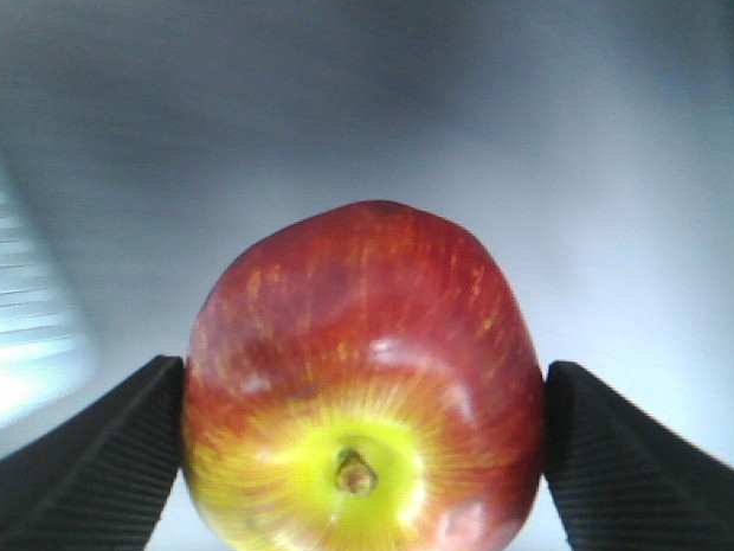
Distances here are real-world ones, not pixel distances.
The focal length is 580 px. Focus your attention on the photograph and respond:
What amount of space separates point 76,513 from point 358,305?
0.049 meters

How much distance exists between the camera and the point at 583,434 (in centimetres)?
10.3

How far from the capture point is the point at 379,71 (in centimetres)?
23.4

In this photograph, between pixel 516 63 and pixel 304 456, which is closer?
pixel 304 456

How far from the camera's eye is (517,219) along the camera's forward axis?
23.4 cm

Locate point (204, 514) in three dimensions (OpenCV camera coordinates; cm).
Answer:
(-3.0, 4.4, 10.9)

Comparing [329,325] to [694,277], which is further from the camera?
[694,277]

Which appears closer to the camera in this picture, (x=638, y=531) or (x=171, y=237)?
(x=638, y=531)

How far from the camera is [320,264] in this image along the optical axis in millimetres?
103

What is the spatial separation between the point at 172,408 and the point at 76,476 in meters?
0.033

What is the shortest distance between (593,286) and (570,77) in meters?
0.084

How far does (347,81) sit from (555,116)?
8.6cm

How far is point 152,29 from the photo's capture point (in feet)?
0.765

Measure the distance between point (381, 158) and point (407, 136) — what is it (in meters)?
0.014

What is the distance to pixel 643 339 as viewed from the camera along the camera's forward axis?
25.6 cm

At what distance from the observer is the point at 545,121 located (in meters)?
0.239

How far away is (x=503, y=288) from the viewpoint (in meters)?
0.111

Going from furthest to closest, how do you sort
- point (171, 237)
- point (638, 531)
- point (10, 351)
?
point (10, 351), point (171, 237), point (638, 531)

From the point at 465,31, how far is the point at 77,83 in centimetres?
16.0

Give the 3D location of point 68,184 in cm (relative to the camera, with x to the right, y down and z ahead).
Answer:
(-12.9, -4.0, 25.5)

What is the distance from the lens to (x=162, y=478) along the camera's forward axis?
10.8 centimetres

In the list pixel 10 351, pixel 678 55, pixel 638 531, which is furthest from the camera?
pixel 10 351

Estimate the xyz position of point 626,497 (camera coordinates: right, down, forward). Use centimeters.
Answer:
(3.9, 3.3, 9.0)
